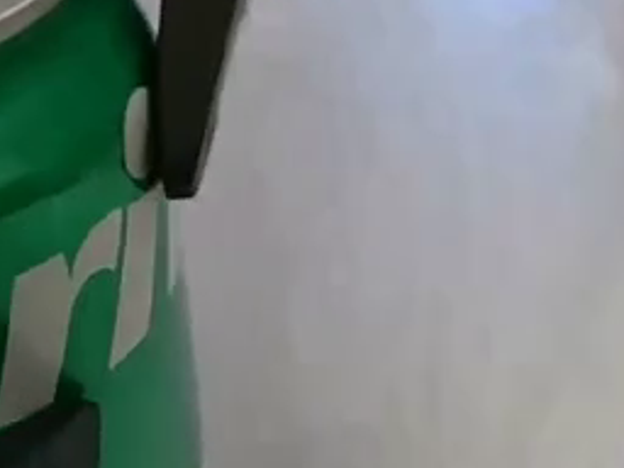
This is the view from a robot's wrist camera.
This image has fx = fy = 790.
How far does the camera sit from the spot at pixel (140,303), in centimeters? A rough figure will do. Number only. 11
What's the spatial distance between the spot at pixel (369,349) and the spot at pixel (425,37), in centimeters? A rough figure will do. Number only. 15
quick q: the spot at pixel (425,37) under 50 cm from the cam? yes
